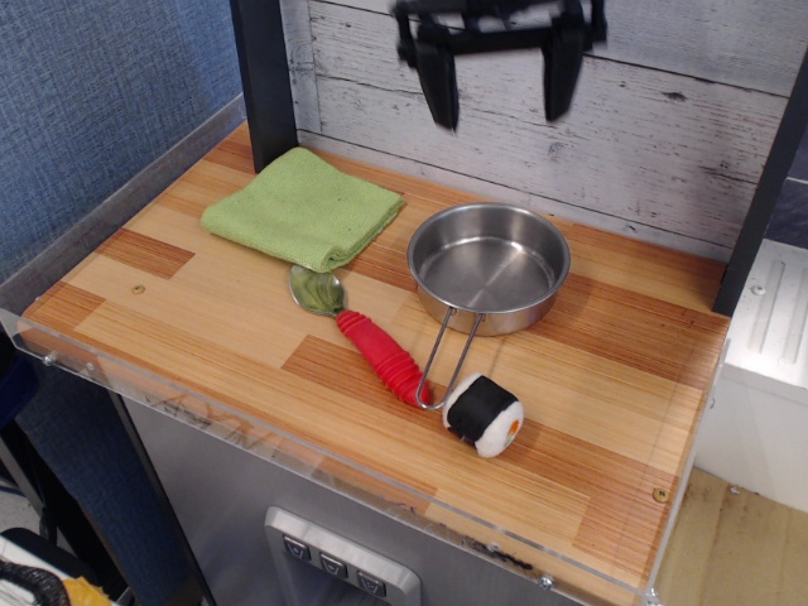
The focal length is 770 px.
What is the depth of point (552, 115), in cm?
39.4
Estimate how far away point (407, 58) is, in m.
0.39
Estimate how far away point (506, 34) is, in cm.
37.4
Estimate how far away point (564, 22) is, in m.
0.36
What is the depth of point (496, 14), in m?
0.35
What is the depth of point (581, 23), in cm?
36.4
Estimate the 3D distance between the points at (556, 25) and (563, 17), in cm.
1.0
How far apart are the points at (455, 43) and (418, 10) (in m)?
0.03
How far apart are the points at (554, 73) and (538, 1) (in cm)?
3.6
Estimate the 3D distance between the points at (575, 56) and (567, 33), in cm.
1.2
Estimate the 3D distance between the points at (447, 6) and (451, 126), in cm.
6.3
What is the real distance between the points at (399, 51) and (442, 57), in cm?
2.4
